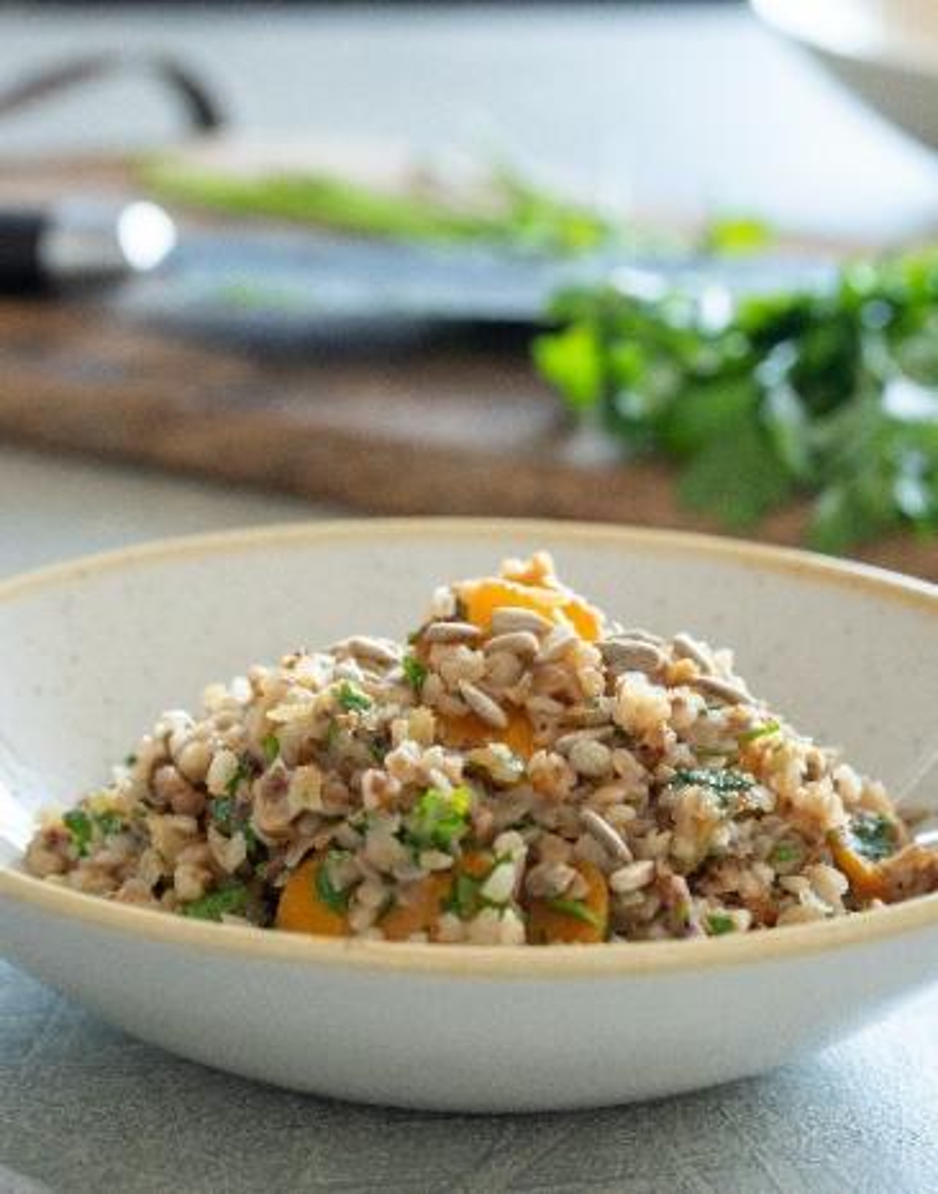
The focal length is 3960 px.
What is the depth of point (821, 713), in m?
0.822
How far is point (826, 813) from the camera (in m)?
0.713
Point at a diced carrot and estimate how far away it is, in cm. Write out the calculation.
Pixel: (529, 600)
Opposite edges: (457, 590), (600, 618)
Apparent span = √((600 - 457)² + (618 - 590)²) = 146 px
Physical span ≈ 2.7 cm
Depth = focal length × physical span / apparent span = 3960 × 2.7 / 146 = 73.2 cm
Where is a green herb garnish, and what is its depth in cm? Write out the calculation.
Pixel: (713, 780)
Opposite edges: (675, 777), (754, 782)
Apparent span = √((754 - 675)² + (782 - 777)²) = 79 px
Physical span ≈ 1.4 cm
Depth = focal length × physical span / apparent span = 3960 × 1.4 / 79 = 70.2 cm
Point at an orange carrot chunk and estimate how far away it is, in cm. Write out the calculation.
Pixel: (308, 905)
Opposite edges: (293, 872), (324, 936)
Apparent span = √((324 - 293)² + (936 - 872)²) = 71 px
Physical span ≈ 1.2 cm
Depth = focal length × physical span / apparent span = 3960 × 1.2 / 71 = 66.9 cm
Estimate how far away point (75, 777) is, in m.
0.803
